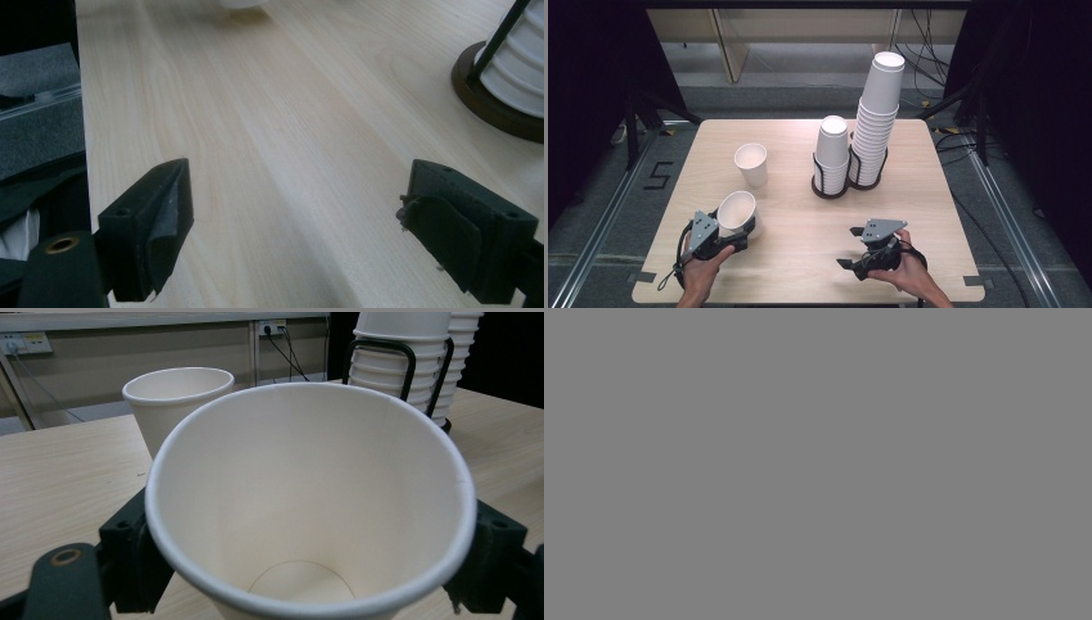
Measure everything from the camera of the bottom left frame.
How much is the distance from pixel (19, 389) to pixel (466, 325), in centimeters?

169.5 centimeters

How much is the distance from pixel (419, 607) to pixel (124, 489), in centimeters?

27.5 centimeters

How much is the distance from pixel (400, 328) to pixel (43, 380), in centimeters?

161.0 centimeters

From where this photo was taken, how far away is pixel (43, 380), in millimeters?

1294 millimeters

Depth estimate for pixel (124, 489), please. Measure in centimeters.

28.2 centimeters

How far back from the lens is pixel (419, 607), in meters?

0.175 meters

